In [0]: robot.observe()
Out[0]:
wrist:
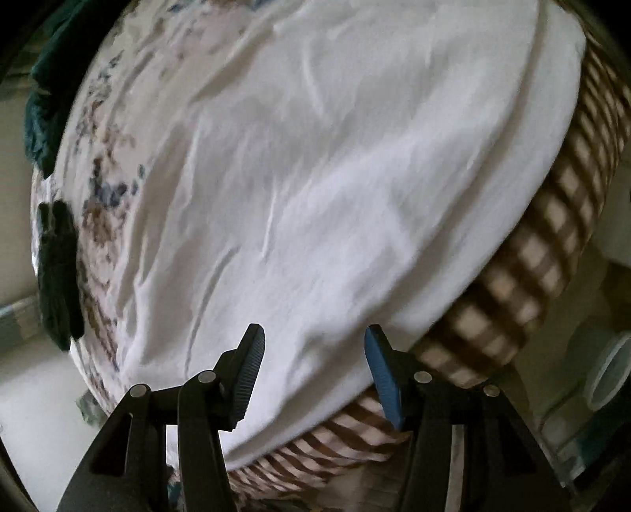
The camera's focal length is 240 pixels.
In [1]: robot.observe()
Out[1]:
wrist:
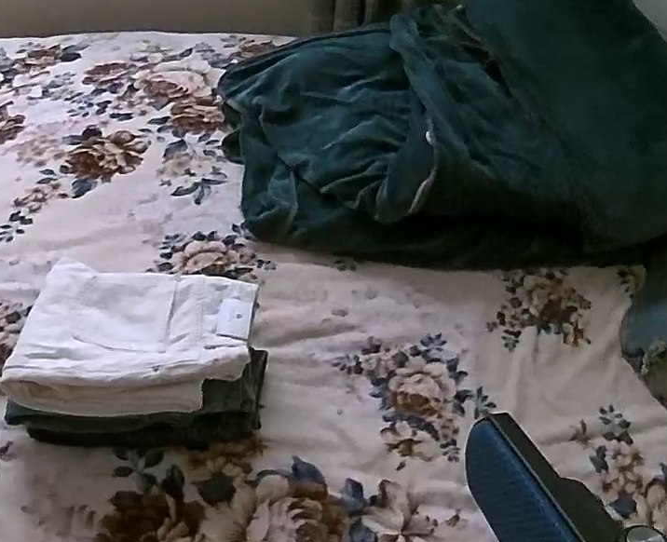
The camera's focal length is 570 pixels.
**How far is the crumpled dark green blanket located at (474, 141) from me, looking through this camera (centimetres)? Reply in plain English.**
Maybe 96.3 centimeters.

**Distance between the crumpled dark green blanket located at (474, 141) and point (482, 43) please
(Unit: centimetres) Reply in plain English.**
34.5 centimeters

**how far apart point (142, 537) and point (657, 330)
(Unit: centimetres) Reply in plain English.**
The distance is about 86.4 centimeters.

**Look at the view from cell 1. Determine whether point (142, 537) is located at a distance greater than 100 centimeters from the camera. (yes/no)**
no

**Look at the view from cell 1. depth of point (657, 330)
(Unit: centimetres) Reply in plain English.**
88.9 centimeters from the camera.

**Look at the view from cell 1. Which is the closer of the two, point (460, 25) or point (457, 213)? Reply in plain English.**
Point (457, 213) is nearer the lens.

